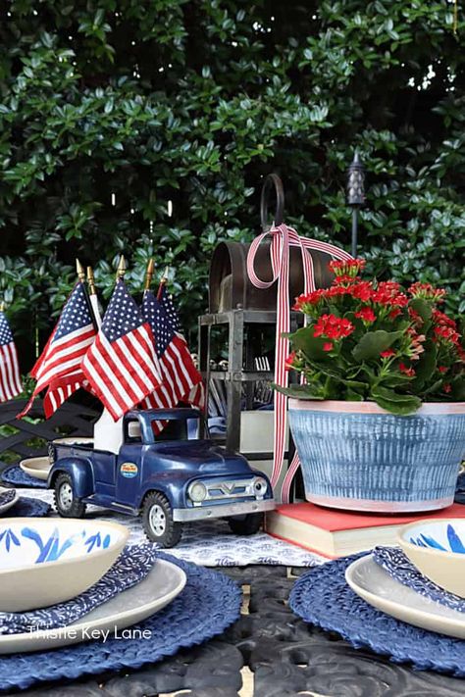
Could you estimate how far the small american flag at x=122, y=356 is from the camera in metres? Number only.
Answer:
1.52
What depth would a depth sensor at the camera report for the toy truck hood at x=201, y=458 in metres? Number only.
Answer:
1.32
Nearer to camera: the red and white striped ribbon at x=283, y=323, or the surface at x=125, y=151?
Answer:
red and white striped ribbon at x=283, y=323
How far does the toy truck hood at x=201, y=458 sit from the small american flag at x=122, y=356 in metres? Number only.
Answer:
0.27
For this image, determine the depth of the blue toy truck at x=162, y=476. In metres, please. Number only.
Answer:
1.30
Is the surface at x=101, y=53 or the surface at x=424, y=495 the nearer one?
Answer:
surface at x=424, y=495
Depth estimate for the surface at x=20, y=288, please. In metres, please. Number only.
Answer:
2.20
